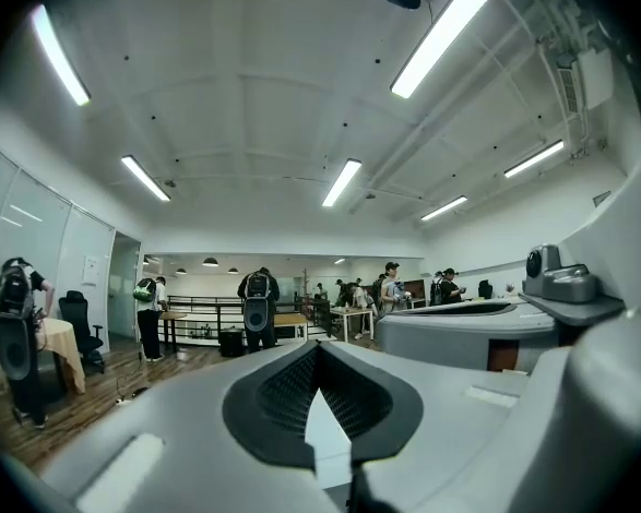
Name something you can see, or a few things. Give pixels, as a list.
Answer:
- ceiling (242, 95)

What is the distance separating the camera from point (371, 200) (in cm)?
413.5

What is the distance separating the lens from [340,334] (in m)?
4.235

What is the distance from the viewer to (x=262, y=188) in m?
3.600

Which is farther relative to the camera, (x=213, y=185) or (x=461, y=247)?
(x=461, y=247)

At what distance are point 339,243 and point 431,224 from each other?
330.0 centimetres

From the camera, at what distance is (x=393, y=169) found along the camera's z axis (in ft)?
9.103

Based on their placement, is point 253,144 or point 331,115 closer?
point 331,115

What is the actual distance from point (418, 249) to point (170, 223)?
7.139 m

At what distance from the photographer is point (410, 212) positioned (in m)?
4.364

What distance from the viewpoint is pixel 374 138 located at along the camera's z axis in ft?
7.687

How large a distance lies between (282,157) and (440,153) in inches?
113.30

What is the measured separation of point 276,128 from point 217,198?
2390 mm

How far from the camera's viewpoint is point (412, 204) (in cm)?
416.5

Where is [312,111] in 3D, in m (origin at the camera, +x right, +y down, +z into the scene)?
(-0.100, -2.089, 1.943)

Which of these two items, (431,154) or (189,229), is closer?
(431,154)

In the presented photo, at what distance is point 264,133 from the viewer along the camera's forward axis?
7.349 feet

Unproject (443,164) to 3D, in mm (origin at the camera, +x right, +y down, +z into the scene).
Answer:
(2391, -1801, 2547)
